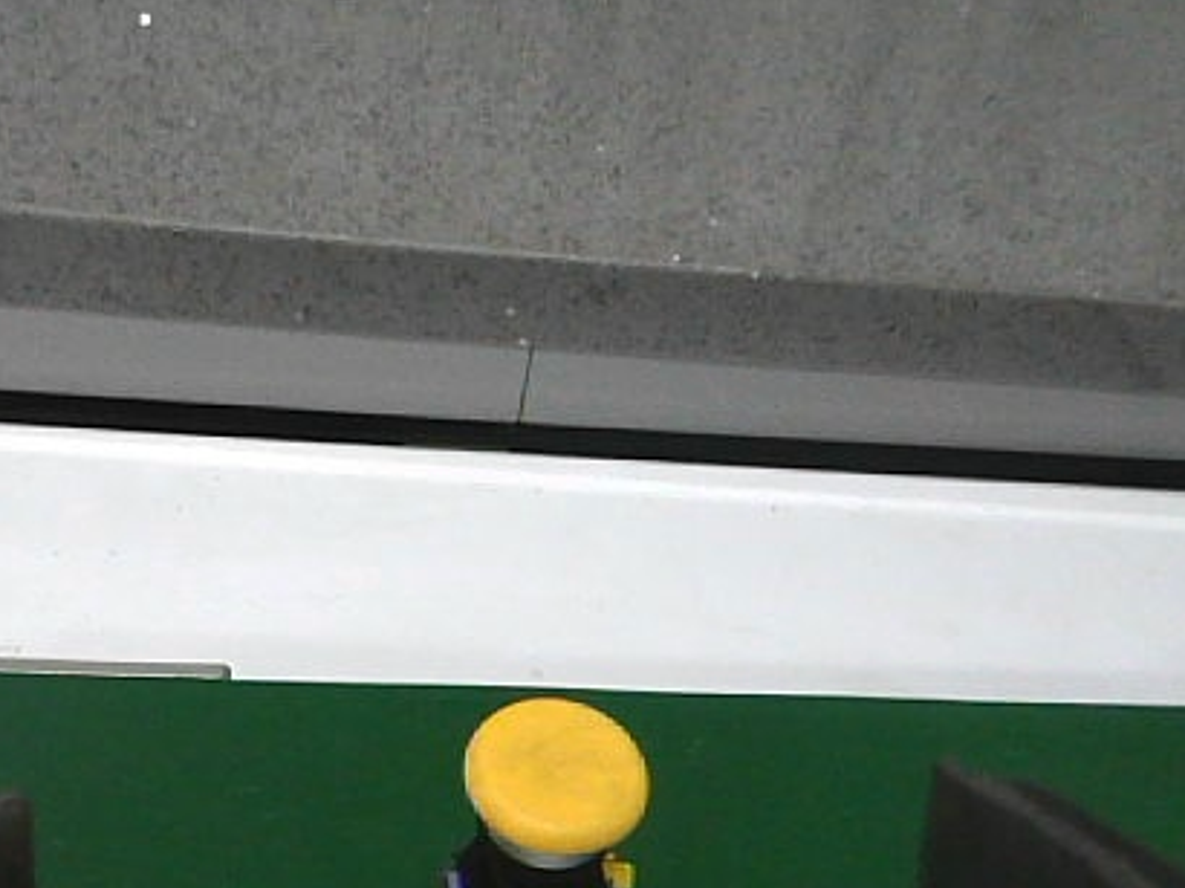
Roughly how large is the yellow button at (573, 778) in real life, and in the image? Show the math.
Actual size ~ 3.4 cm
Edges: (466, 778), (648, 778)
Apparent size = 648 - 466 = 182 px
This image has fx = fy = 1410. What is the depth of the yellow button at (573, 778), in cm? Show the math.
Distance = focal length * actual size / apparent size = 1410 * 3.4 / 182 = 26.3 cm
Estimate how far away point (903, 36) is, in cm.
67.5
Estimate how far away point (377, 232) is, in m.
0.51
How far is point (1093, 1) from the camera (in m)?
0.73
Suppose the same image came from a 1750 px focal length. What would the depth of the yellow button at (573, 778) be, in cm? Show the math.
Distance = focal length * actual size / apparent size = 1750 * 3.4 / 182 = 32.7 cm
